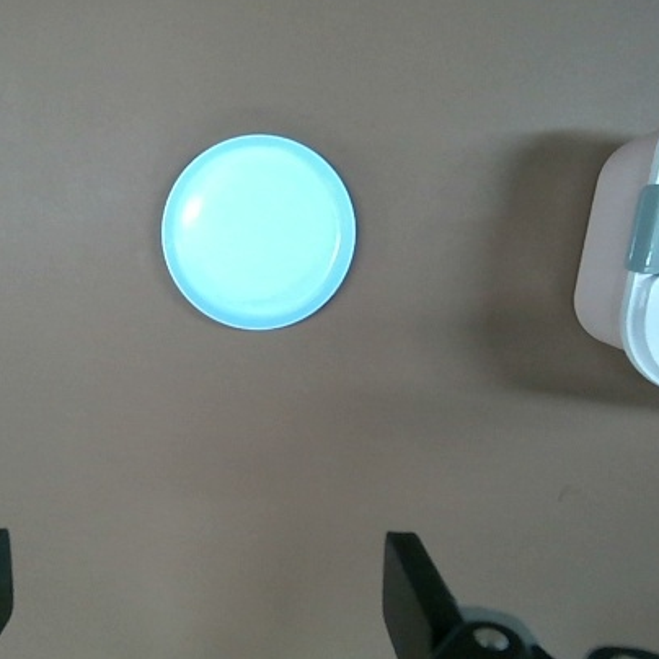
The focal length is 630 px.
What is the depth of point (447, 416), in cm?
64.3
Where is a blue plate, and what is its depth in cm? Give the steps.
Location: (258, 216)
Edge pixels: (162, 232), (354, 232)
Size in pixels = 354 - 162 = 192 px
Actual size ~ 18.6 cm
Distance from the camera = focal length * actual size / size in pixels = 630 * 18.6 / 192 = 61.0 cm
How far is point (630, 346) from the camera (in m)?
0.484
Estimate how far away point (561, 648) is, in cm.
67.1
